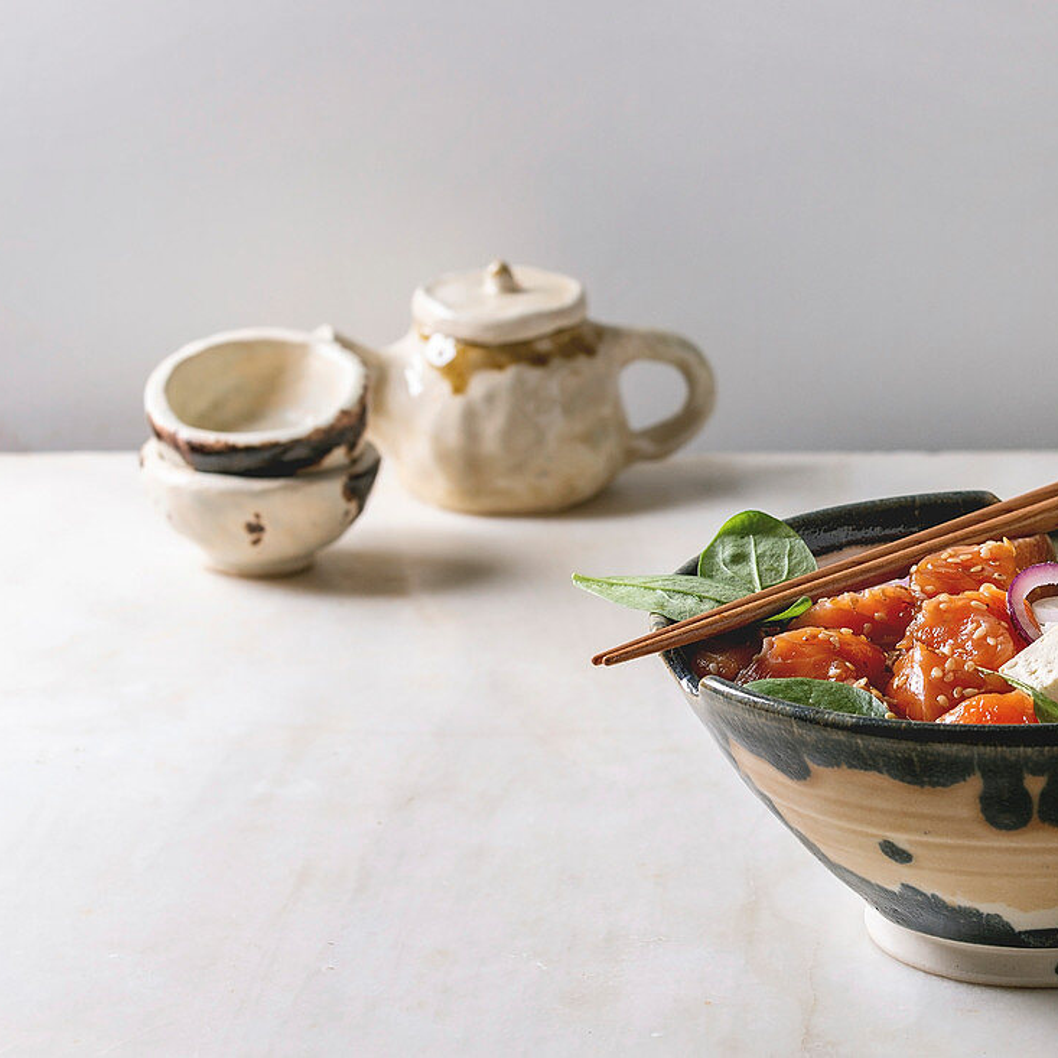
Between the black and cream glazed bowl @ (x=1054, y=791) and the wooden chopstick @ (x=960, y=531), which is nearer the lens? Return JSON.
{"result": "black and cream glazed bowl"}

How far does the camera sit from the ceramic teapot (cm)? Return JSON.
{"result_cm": 106.5}

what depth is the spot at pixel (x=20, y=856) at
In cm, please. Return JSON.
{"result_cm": 75.3}

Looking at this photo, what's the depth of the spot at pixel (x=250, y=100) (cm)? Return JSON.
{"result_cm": 123.0}

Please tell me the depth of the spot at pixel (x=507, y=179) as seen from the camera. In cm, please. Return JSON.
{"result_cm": 122.6}

